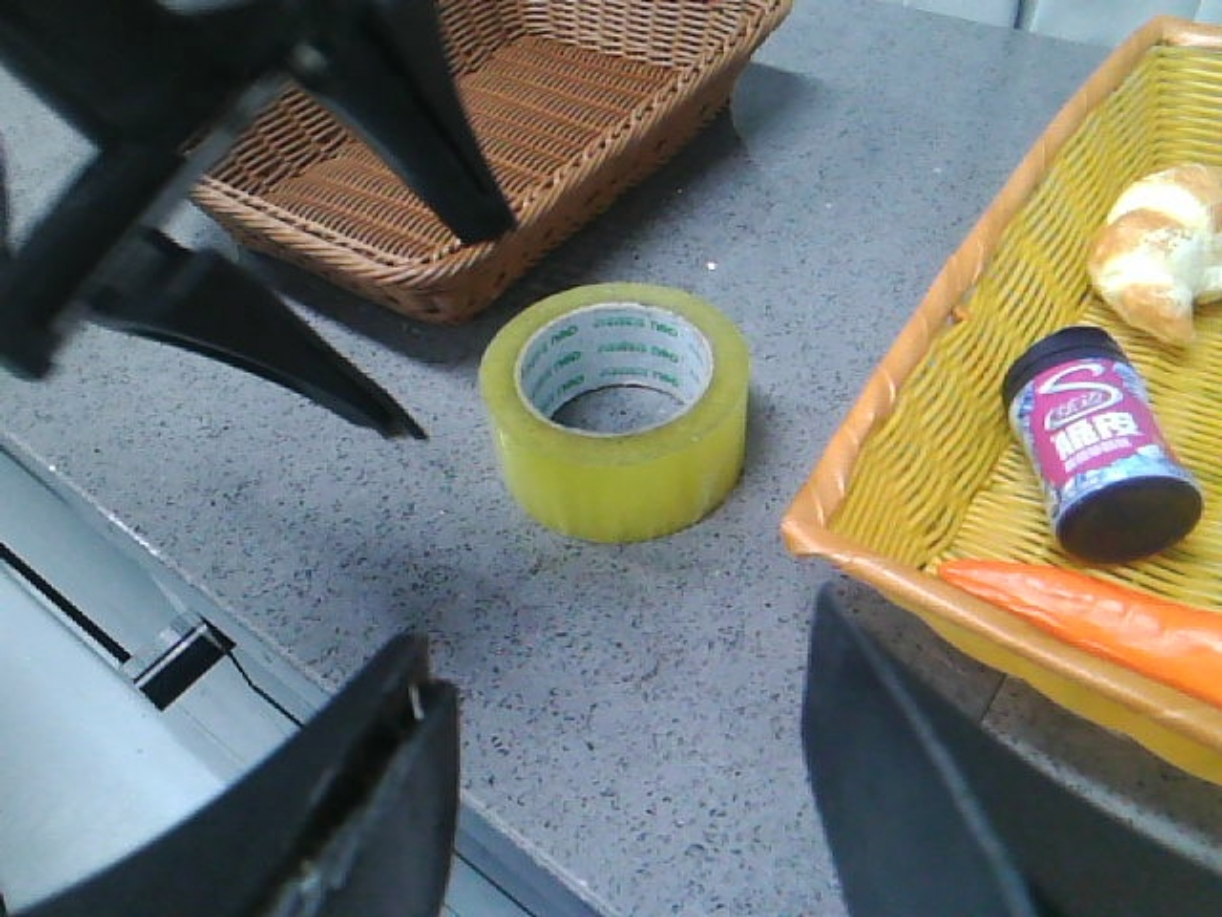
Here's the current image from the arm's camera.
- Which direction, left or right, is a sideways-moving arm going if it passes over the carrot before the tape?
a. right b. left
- b
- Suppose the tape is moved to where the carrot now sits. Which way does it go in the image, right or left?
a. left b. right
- b
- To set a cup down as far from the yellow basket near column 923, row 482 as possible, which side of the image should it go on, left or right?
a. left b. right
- a
